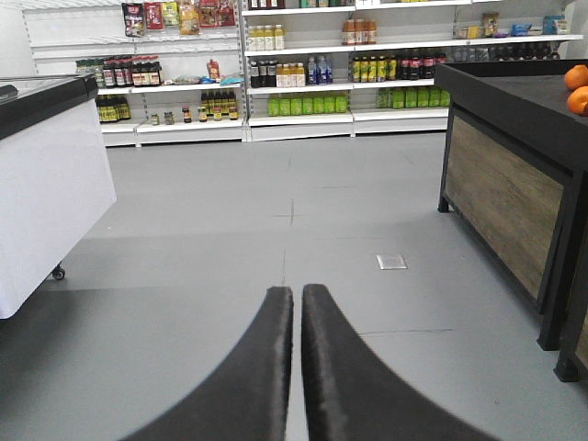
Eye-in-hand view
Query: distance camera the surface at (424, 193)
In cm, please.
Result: 271 cm
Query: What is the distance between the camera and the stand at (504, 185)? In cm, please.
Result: 167 cm
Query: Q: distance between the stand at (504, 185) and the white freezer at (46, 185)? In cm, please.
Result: 154 cm
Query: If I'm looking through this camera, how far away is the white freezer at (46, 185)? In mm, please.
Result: 1388 mm
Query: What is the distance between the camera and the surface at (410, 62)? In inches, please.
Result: 152 in
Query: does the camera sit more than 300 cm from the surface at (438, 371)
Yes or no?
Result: No
